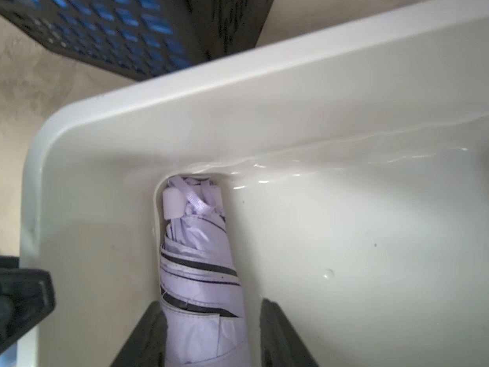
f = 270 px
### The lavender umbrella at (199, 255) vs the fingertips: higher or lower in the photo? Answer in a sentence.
In the photo, the lavender umbrella at (199, 255) appears higher than the fingertips.

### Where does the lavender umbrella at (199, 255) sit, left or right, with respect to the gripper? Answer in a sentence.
To line up with the lavender umbrella at (199, 255), the gripper must shift left.

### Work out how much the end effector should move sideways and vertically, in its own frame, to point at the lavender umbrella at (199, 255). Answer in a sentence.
The alignment correction needed for the lavender umbrella at (199, 255) in the end effector's frame is 11 mm left and 53 mm down.

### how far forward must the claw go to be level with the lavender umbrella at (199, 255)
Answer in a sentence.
Ignoring sideways offset, the lavender umbrella at (199, 255) is ahead of the fingertips along the gripper's axis by 86 mm.

